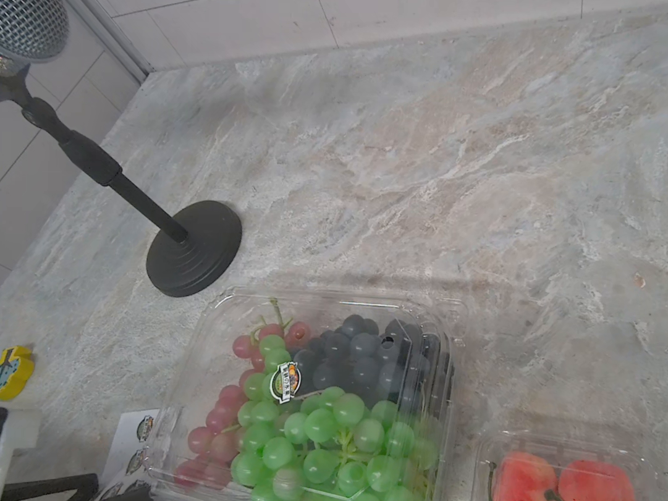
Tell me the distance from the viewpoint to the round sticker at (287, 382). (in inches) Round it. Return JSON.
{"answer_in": 10}
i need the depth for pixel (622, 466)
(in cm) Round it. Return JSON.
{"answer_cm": 22}
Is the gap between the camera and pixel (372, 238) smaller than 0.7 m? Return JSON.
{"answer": true}
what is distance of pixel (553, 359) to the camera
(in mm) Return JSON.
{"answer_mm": 277}
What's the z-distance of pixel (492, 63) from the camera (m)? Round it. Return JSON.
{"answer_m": 0.48}
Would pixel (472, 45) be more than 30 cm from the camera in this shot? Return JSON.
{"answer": true}
